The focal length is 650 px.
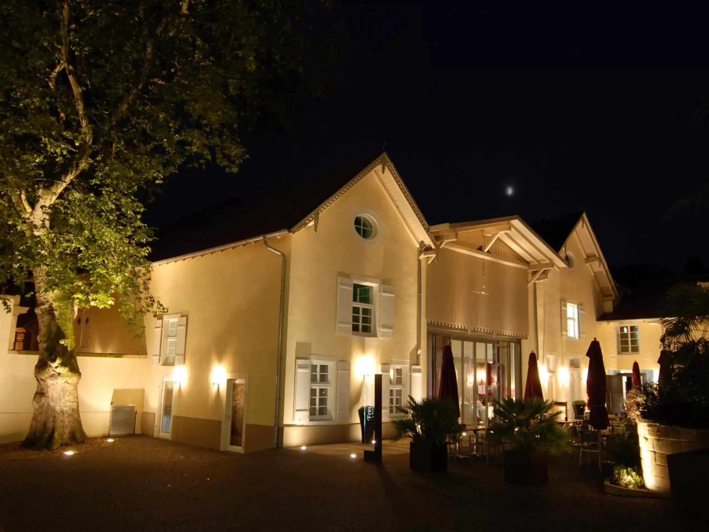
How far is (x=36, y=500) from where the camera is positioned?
8.93 meters

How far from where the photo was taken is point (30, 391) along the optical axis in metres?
15.4

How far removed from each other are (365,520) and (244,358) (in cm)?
785

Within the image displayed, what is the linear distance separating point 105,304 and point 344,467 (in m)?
6.58

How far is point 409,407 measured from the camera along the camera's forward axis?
1140cm

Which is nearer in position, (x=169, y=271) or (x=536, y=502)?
(x=536, y=502)

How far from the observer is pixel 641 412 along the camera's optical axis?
9917 millimetres

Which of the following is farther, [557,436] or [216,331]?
[216,331]

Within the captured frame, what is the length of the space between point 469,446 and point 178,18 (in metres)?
10.5

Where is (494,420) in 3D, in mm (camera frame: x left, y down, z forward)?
(-4010, 4431, 18633)

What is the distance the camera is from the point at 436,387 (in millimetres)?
17557

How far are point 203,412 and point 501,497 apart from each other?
8945mm

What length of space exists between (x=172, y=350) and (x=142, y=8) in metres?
8.86

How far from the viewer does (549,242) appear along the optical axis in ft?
76.7

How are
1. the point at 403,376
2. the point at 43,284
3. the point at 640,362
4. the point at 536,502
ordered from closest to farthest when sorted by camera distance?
1. the point at 536,502
2. the point at 43,284
3. the point at 403,376
4. the point at 640,362

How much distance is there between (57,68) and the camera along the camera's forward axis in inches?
508

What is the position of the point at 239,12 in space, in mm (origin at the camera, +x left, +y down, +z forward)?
(2370, -5213, 13399)

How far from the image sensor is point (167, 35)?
13.6 metres

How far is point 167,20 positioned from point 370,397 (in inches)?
373

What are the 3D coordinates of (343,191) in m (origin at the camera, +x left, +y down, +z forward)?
(0.26, -1.78, 15.55)

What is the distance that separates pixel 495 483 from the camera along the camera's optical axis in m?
10.1

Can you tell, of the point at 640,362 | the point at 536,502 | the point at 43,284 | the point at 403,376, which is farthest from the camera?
the point at 640,362

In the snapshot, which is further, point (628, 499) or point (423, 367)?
point (423, 367)
